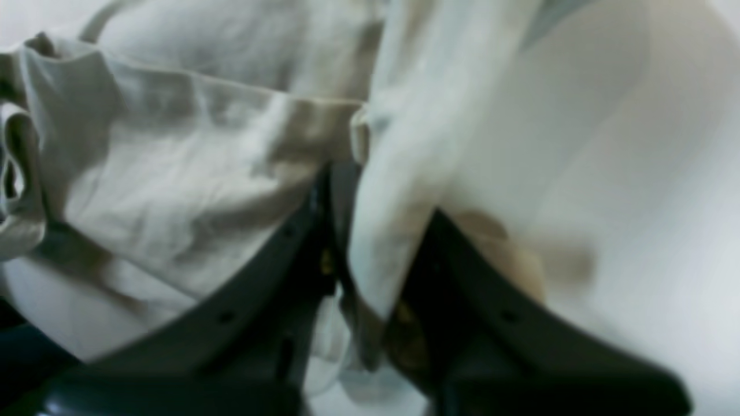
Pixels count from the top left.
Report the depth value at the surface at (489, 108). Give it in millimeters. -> 98 mm.
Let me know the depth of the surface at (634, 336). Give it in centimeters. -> 9.8 cm.
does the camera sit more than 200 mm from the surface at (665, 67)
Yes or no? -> No.
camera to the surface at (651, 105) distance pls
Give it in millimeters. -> 84 mm.
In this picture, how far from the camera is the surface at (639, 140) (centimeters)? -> 8.6 cm.
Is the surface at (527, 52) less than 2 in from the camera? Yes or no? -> No.
